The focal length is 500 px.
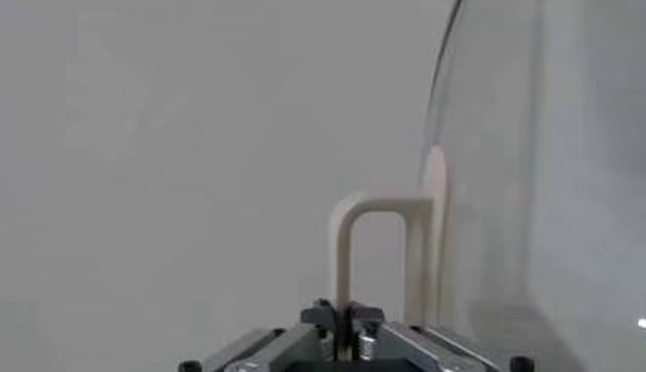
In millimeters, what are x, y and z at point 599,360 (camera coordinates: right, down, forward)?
(219, 138, 396)

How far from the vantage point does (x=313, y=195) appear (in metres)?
0.579

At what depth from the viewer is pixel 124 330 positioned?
0.625 m

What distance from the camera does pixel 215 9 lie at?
545 mm

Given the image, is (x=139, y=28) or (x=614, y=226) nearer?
(x=614, y=226)

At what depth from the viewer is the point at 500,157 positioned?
22.06 inches

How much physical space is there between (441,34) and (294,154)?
0.672 feet

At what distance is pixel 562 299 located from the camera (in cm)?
46.6

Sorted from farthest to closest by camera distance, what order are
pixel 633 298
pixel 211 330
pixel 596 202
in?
pixel 211 330
pixel 596 202
pixel 633 298

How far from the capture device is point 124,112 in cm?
57.1

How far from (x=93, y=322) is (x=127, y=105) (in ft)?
0.914

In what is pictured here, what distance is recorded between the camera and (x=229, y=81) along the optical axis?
559mm

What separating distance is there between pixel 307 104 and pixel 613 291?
13.55 inches

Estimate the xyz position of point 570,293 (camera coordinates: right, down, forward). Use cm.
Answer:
(22.3, 9.7, 45.1)

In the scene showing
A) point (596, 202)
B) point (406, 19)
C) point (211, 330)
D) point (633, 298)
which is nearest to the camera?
point (633, 298)

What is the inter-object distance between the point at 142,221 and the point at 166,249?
4.4cm

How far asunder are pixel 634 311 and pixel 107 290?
557 mm

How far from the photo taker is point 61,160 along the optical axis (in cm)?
58.6

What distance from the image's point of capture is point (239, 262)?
59.9 cm

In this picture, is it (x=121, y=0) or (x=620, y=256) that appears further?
(x=121, y=0)

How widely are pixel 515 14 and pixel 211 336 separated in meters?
0.511

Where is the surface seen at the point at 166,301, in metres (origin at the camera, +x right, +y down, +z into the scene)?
(-0.194, 0.143, 0.614)

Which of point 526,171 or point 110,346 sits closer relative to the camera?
point 526,171
